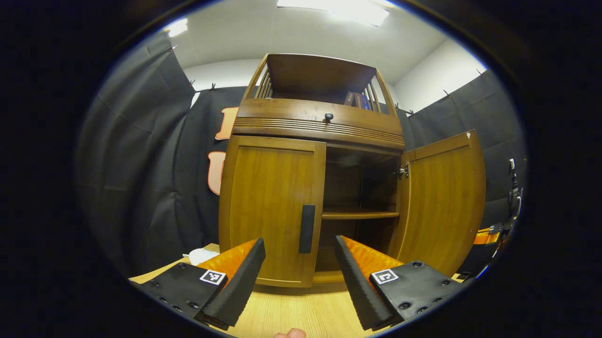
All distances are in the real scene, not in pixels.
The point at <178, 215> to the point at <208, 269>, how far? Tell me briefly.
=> Close to 1.051 metres.
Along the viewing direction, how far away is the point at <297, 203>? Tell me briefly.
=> 0.380 metres from the camera.
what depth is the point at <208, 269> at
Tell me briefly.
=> 0.069 metres from the camera.
